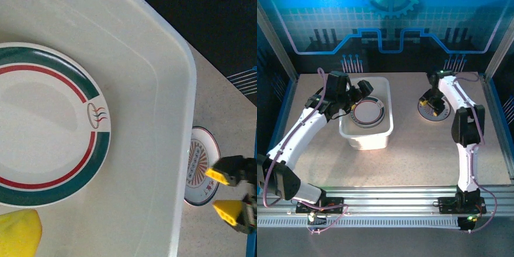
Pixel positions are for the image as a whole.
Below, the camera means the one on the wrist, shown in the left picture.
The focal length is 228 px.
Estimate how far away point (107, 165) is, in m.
0.323
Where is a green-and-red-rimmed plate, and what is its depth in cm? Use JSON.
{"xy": [29, 122], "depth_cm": 26.4}
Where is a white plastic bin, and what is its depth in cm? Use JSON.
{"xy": [158, 111], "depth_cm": 27.2}
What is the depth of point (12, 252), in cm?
7.7
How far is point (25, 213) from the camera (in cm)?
8.5
